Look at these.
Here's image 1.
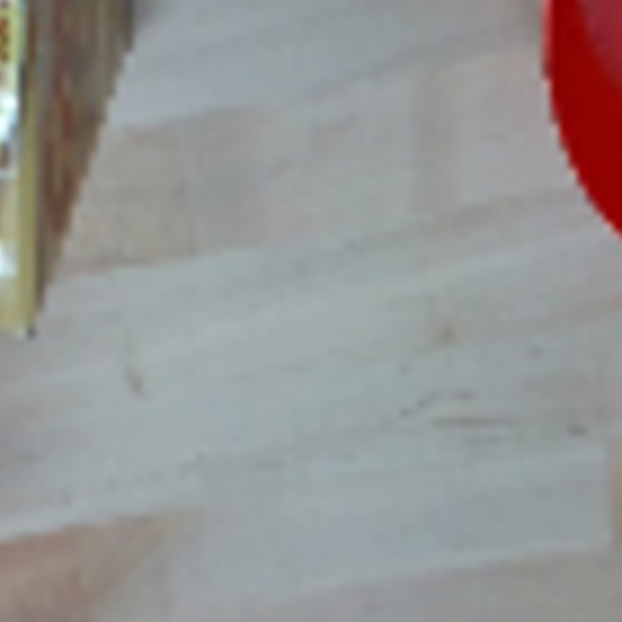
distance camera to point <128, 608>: 41.4 centimetres
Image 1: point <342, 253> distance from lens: 36.1 centimetres
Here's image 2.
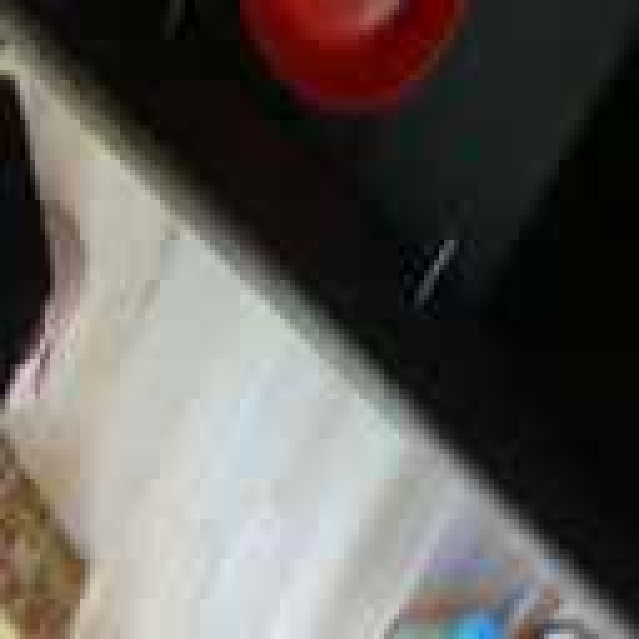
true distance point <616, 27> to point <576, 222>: 7.8 centimetres
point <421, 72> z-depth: 30.3 centimetres
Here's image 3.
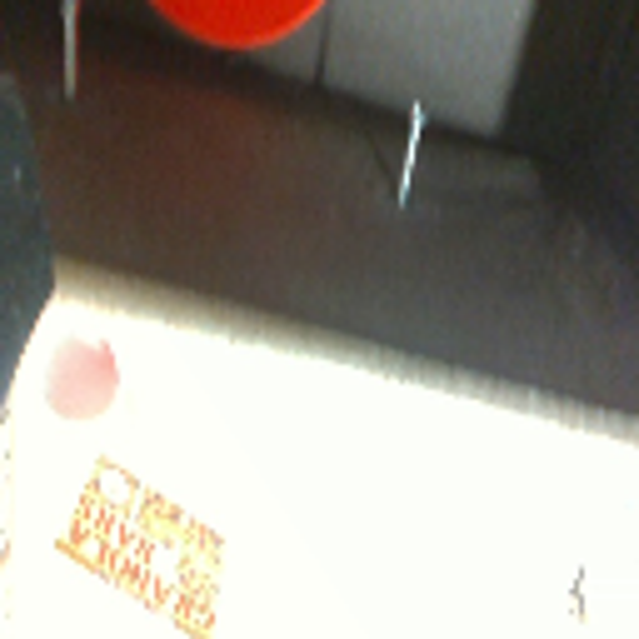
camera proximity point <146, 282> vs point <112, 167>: point <146, 282>
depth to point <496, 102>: 30.1 centimetres
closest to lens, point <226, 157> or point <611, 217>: point <226, 157>
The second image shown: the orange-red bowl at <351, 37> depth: 32.3 centimetres
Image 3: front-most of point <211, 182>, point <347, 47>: point <211, 182>
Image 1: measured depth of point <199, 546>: 40.3 centimetres
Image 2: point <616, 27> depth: 32.8 centimetres
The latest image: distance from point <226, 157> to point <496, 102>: 14.9 centimetres
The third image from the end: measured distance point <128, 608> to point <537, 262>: 18.1 centimetres
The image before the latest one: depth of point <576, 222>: 34.7 centimetres
